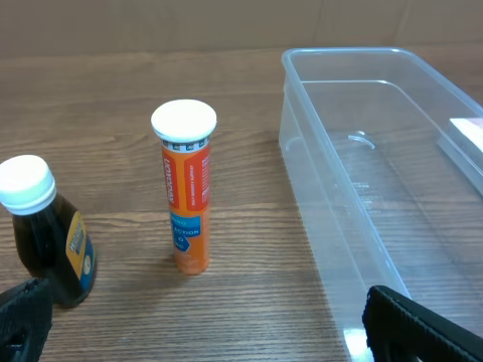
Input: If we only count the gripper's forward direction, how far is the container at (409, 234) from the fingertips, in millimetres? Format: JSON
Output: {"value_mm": 163}
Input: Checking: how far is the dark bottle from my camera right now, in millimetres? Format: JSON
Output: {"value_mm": 195}
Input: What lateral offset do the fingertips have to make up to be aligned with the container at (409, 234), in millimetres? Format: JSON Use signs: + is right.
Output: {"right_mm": 175}
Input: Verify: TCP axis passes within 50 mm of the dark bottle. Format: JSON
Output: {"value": false}
